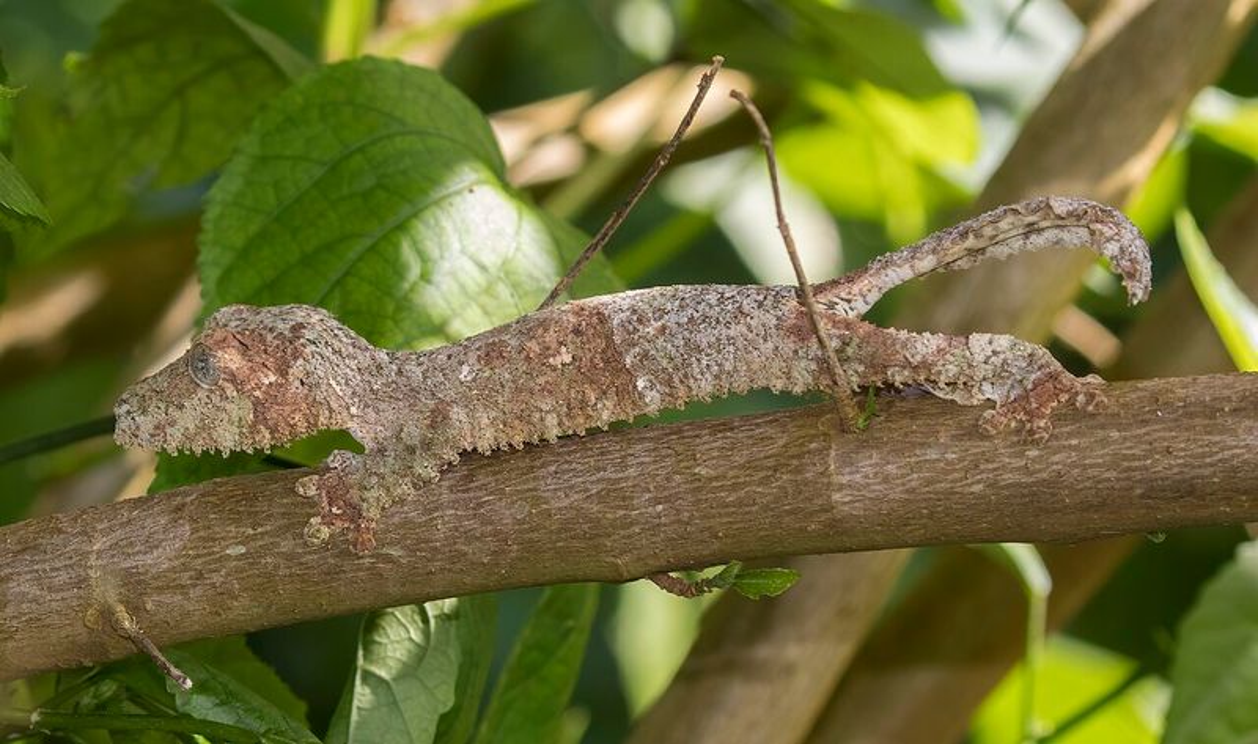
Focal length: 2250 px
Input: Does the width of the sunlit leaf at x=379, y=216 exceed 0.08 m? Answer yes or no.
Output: No.
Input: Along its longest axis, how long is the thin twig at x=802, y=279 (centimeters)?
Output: About 4.7 cm.
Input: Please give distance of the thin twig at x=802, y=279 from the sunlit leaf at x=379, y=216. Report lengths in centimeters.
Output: About 8.9 cm.
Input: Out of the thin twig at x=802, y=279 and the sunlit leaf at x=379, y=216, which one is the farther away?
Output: The sunlit leaf.
